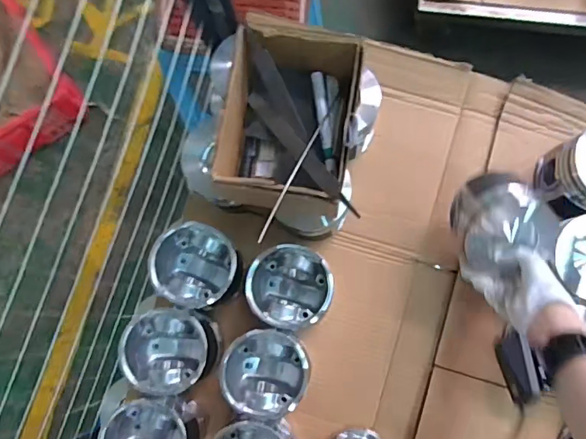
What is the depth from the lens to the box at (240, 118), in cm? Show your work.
Opposite edges: (306, 25), (285, 228)
Actual size across the line of sight ≈ 25.0 cm
Apparent size = sqrt((306 - 285)^2 + (228 - 25)^2) = 204 px
Focal length ≈ 460 px
Depth = focal length * actual size / apparent size = 460 * 25.0 / 204 = 56.4 cm
